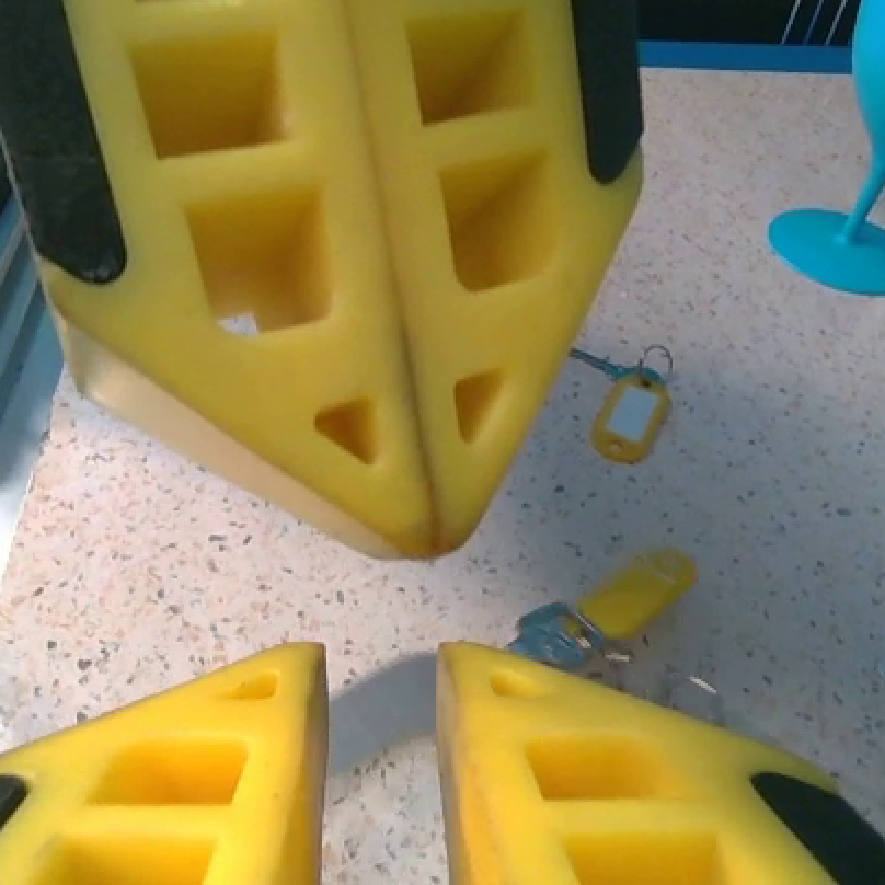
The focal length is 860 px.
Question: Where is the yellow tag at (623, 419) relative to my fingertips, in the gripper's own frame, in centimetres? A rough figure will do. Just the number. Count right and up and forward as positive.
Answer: [10, -10, 23]

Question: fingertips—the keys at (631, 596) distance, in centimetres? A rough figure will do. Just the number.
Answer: 21

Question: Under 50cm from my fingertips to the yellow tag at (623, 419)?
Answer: yes

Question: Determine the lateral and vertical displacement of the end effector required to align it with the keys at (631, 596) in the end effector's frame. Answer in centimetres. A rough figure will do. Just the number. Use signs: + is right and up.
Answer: [8, -12]

